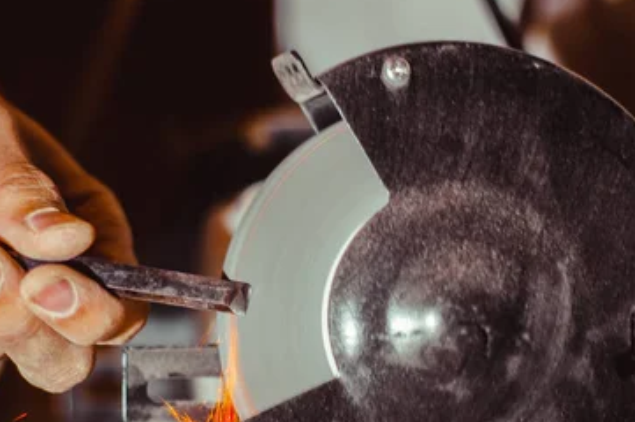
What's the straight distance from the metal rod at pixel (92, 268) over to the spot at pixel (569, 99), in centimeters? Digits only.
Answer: 15.0
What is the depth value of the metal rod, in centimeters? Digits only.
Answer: 37.2
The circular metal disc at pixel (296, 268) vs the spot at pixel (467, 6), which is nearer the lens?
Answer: circular metal disc at pixel (296, 268)
